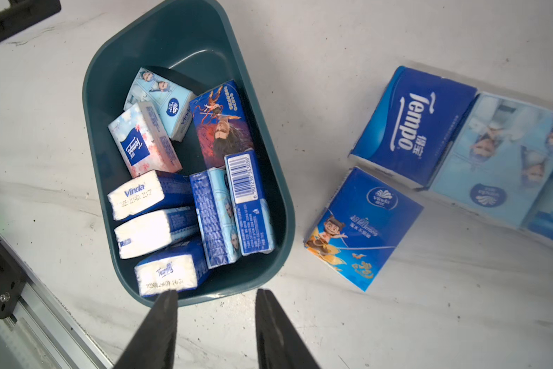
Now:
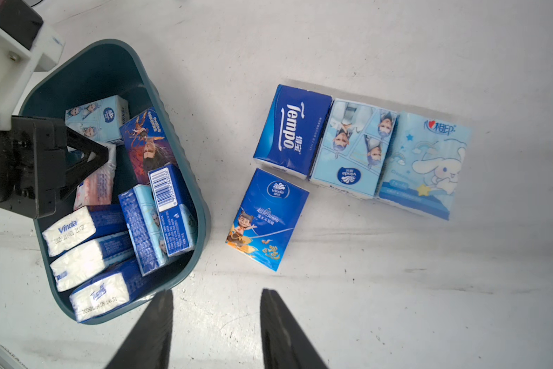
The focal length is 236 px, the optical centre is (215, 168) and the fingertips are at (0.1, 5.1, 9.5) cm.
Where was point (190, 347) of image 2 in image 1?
[243, 344]
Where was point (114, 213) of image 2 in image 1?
[179, 182]
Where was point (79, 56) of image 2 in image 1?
[156, 11]
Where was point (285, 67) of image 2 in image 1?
[402, 44]
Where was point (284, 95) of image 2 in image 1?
[407, 81]
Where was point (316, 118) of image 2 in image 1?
[450, 116]
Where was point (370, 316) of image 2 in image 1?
[473, 363]
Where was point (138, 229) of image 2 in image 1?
[209, 217]
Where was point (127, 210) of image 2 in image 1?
[198, 194]
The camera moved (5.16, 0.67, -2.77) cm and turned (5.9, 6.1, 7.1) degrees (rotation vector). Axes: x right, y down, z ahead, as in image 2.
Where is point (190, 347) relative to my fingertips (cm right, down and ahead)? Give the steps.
Same point in image 1: (243, 344)
Lens distortion: small
Without the rotation = (243, 344) rotated by (-5.9, -6.1, -7.1) degrees = (244, 379)
Disparity in x = 244 - 190 = 54 px
Pixels from centre = 244 - 215 = 29 px
Depth = (focal length * move right - pixels from centre * move ahead) / disparity = (236 * 5.16 - 29 * (-2.77)) / 54 = (1217.76 - (-80.33)) / 54 = 1298.09 / 54 = 24.0 cm
Right of the camera ≈ -2.6 cm
Down from the camera ≈ 16.9 cm
Offset = (right, down, depth) - fingertips = (-2.6, 16.9, 24.0) - (0.1, 5.1, 9.5) = (-2.7, 11.8, 14.5) cm
Would closing now pinch that exact spot? no
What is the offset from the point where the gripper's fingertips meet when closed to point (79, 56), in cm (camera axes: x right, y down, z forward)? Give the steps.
Same point in image 1: (156, 11)
Lens distortion: small
Without the rotation = (156, 11) rotated by (-5.9, -6.1, -7.1) degrees = (116, 49)
Disparity in x = 116 - 79 = 37 px
Pixels from centre = 116 - 215 = -99 px
Depth = (focal length * move right - pixels from centre * move ahead) / disparity = (236 * 5.16 - (-99) * (-2.77)) / 37 = (1217.76 - 274.23) / 37 = 943.53 / 37 = 25.5 cm
Right of the camera ≈ -14.7 cm
Down from the camera ≈ -11.4 cm
Offset = (right, down, depth) - fingertips = (-14.7, -11.4, 25.5) - (0.1, 5.1, 9.5) = (-14.8, -16.5, 16.0) cm
Would closing now pinch that exact spot? no
